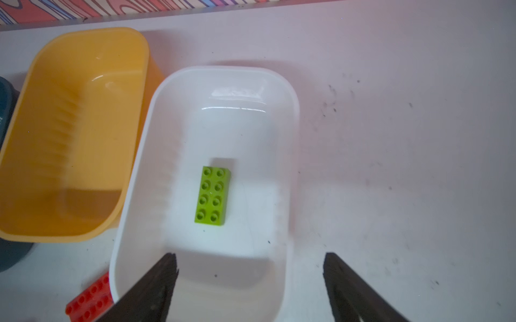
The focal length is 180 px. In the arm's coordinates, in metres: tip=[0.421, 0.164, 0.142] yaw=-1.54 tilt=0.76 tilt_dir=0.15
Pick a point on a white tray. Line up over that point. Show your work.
White tray: pixel (237, 125)
Going straight down, the gripper lands at: (258, 236)
Error right in the picture ≈ -0.026 m
Error up in the picture ≈ 0.135 m
Picture right, in the arm's axes = (cos(yaw), sin(yaw)) = (cos(-1.54), sin(-1.54)) = (0.031, -1.000)
Picture up, in the arm's axes = (-sin(yaw), cos(yaw)) = (1.000, 0.031)
Move = error right * picture right + error up * picture up = -0.026 * (0.031, -1.000) + 0.135 * (1.000, 0.031) = (0.134, 0.030) m
Goal = tip + move = (0.421, 0.164) + (0.134, 0.030) = (0.555, 0.194) m
Length of the move = sqrt(0.134^2 + 0.030^2) = 0.137 m
Already lined up (within 0.02 m)? 0.137 >= 0.02, so no
